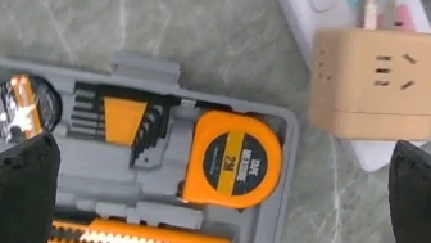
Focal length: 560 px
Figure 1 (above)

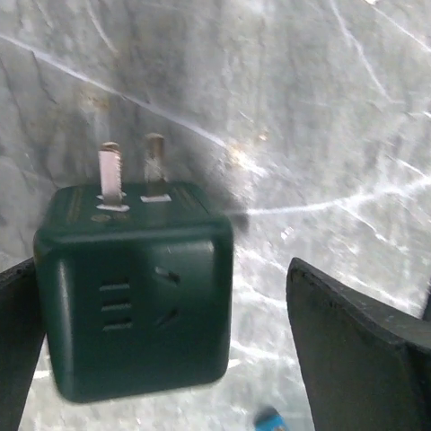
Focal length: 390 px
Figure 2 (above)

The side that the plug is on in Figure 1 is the right.
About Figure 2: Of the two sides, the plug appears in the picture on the left.
